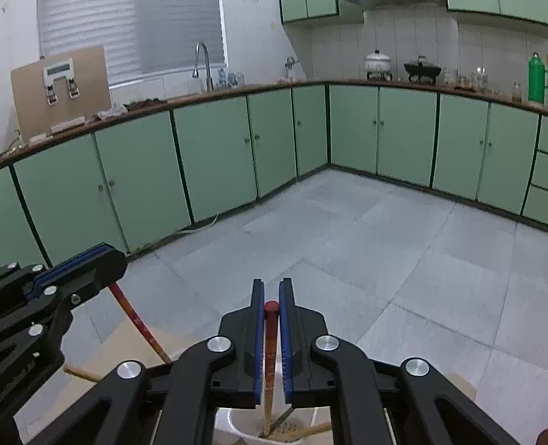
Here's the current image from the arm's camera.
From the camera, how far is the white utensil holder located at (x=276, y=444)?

0.19 m.

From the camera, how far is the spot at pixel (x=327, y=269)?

1.35 m.

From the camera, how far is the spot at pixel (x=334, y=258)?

1.42 m.

